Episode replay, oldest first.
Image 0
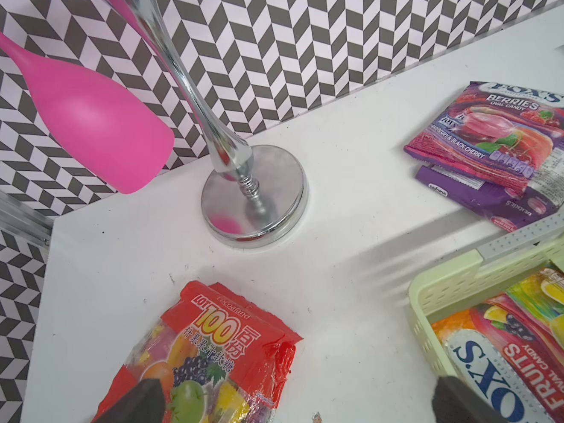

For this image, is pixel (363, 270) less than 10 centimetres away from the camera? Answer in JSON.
{"estimate": false}

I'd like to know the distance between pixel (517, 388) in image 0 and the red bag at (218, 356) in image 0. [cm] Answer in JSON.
{"estimate_cm": 25.6}

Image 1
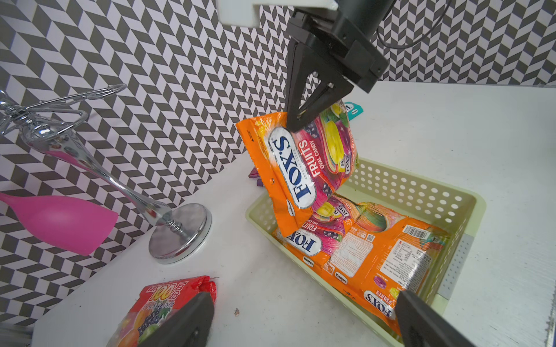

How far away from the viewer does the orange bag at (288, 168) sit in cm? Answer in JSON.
{"estimate_cm": 23.5}

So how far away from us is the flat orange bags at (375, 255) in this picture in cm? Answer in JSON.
{"estimate_cm": 30.7}

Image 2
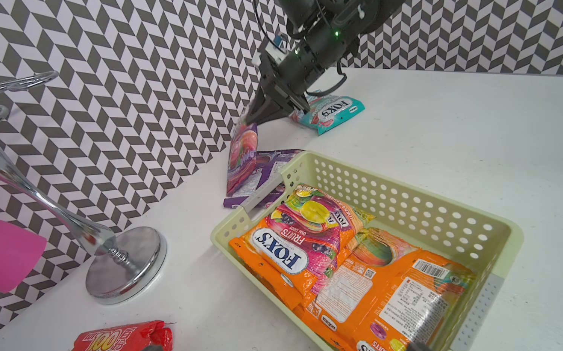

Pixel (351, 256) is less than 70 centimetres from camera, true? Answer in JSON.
{"estimate": true}

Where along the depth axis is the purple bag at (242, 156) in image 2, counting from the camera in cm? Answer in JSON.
{"estimate_cm": 52.1}

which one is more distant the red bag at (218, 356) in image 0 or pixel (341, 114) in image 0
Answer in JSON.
{"estimate": "pixel (341, 114) in image 0"}

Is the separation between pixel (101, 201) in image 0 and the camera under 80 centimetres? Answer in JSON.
{"estimate": true}

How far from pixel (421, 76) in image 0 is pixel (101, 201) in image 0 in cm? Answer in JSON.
{"estimate_cm": 56.6}

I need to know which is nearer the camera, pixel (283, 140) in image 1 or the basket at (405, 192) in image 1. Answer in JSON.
{"estimate": "pixel (283, 140) in image 1"}

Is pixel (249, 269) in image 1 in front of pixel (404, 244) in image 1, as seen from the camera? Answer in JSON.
{"estimate": false}

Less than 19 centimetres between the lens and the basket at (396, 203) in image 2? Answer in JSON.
{"estimate": false}

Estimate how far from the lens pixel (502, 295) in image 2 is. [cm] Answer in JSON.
{"estimate_cm": 28.1}

